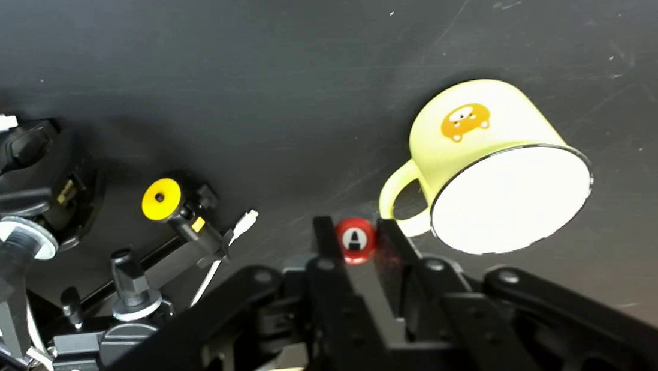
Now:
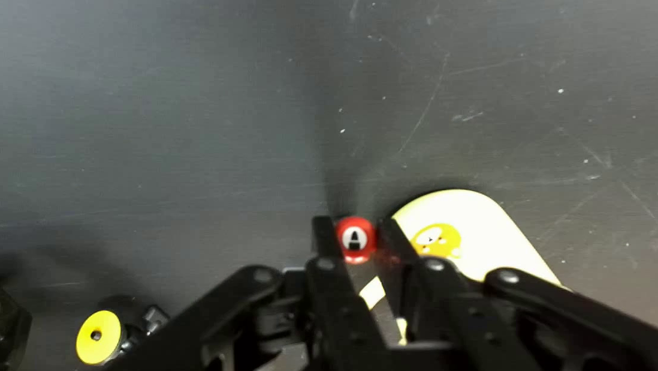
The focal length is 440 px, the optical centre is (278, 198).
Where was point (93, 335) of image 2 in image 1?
[157, 197]
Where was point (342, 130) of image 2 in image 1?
[391, 13]
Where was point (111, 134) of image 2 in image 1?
[186, 6]
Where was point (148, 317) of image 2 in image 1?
[200, 192]
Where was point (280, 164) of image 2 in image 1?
[332, 46]
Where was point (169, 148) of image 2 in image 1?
[235, 23]
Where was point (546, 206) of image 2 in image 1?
[569, 104]
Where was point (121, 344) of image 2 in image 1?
[180, 209]
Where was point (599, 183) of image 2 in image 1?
[621, 83]
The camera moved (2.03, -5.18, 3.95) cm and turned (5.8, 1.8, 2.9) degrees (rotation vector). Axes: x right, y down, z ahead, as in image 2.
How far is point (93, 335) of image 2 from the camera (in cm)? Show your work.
Match in image 1: (157, 197)
Lens distortion: small
Corrected for the turn = (157, 197) rotated by (-5.8, -1.8, -2.9) degrees = (143, 248)
Disparity in y = 248 - 335 = -87 px
Pixels from centre = 248 - 198 = 50 px
Depth = (focal length * move down - pixels from centre * move ahead) / disparity = (440 * (-5.18) - 50 * 3.95) / (-87) = (-2279.2 - 197.5) / (-87) = -2476.7 / (-87) = 28.5 cm
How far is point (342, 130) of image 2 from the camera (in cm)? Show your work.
Match in image 1: (391, 13)
Lens distortion: small
Corrected for the turn = (391, 13) rotated by (-5.8, -1.8, -2.9) degrees = (365, 60)
Disparity in y = 60 - 130 = -70 px
Pixels from centre = 60 - 198 = -138 px
Depth = (focal length * move down - pixels from centre * move ahead) / disparity = (440 * (-5.18) - (-138) * 3.95) / (-70) = (-2279.2 - (-545.1)) / (-70) = -1734.1 / (-70) = 24.8 cm
